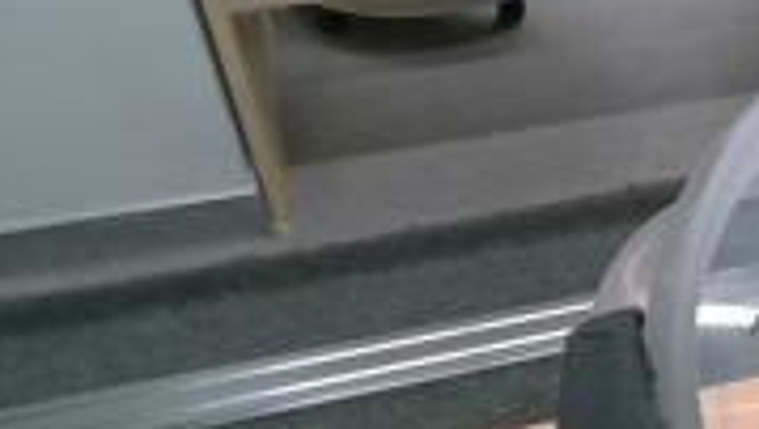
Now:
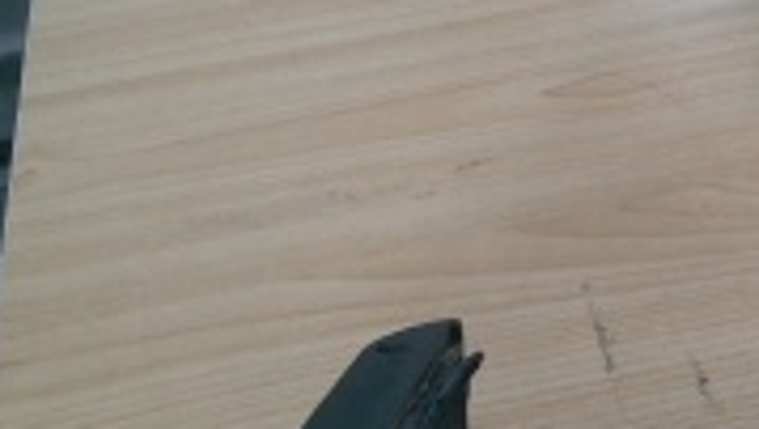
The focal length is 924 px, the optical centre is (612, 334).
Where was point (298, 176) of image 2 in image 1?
out of view
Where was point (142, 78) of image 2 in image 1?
out of view
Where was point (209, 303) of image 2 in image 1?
out of view
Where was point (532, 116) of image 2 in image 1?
out of view
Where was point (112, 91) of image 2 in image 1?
out of view
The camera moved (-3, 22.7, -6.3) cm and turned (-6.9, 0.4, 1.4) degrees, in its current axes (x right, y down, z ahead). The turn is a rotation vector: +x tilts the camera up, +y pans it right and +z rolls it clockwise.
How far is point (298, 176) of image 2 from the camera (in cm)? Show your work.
Match in image 1: out of view, so can't triangulate
Estimated depth ~ 27.3 cm
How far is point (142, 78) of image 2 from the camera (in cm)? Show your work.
Match in image 1: out of view, so can't triangulate
Estimated depth ~ 30.0 cm
